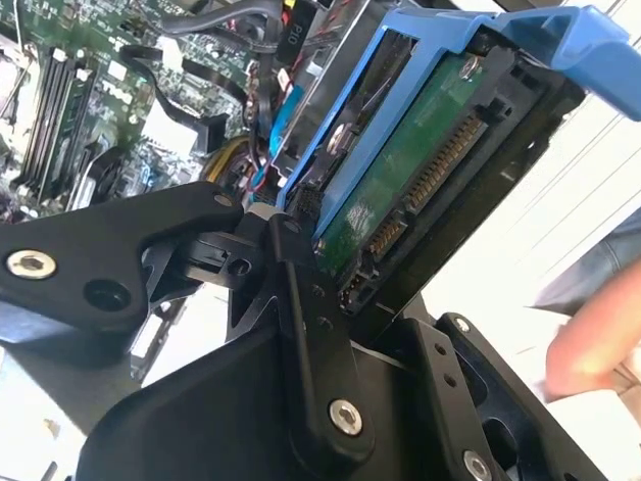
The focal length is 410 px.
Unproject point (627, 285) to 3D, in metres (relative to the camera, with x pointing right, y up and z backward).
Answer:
(0.464, -0.068, -0.608)

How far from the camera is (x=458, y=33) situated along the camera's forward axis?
0.324 ft

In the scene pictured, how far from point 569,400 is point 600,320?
0.13m

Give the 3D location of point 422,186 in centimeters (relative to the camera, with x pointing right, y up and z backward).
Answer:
(2.4, 1.3, -9.6)

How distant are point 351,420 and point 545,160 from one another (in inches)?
16.49

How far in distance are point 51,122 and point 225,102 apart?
6.04 inches

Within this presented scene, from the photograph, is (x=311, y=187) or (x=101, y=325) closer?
(x=101, y=325)

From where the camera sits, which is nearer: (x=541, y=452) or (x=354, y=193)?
(x=541, y=452)

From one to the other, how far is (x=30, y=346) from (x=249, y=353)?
3.5 cm

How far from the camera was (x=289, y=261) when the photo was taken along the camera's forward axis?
96 mm

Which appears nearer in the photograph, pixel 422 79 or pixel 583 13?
pixel 583 13

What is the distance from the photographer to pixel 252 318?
0.10 m

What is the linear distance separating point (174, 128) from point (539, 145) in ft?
1.12

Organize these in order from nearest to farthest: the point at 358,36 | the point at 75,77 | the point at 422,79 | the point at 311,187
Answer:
the point at 422,79
the point at 311,187
the point at 358,36
the point at 75,77

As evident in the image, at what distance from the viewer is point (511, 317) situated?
694 mm

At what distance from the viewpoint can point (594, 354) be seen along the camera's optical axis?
59.8 centimetres

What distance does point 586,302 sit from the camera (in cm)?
64.8

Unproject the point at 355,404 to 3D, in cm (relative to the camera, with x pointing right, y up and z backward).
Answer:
(0.6, -2.8, -6.7)

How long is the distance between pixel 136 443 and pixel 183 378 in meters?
0.01

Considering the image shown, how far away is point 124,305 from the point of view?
67 mm

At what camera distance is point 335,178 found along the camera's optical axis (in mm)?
143

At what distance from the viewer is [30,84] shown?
34.8 centimetres

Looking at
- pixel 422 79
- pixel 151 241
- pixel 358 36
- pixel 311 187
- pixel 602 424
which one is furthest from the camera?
pixel 602 424
